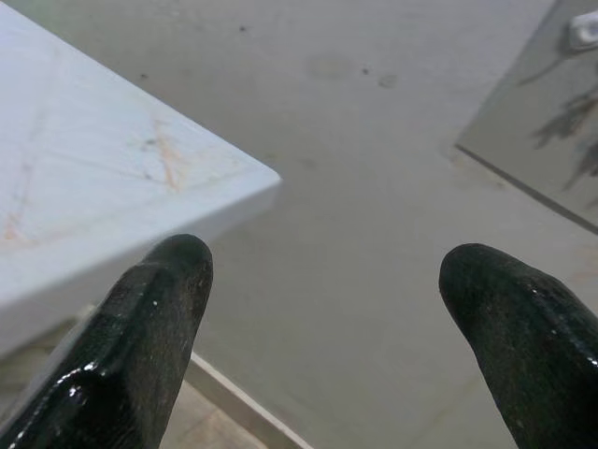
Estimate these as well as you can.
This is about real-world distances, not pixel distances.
range pixel (484, 371) to pixel (435, 171): 569 millimetres.
depth reading for pixel (435, 171): 615 millimetres.
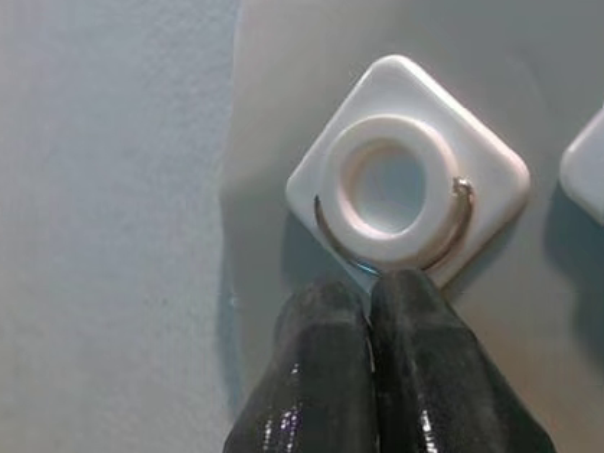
range pixel (545, 94) to pixel (487, 152): 14 millimetres.
depth reading for pixel (545, 94): 104 millimetres.
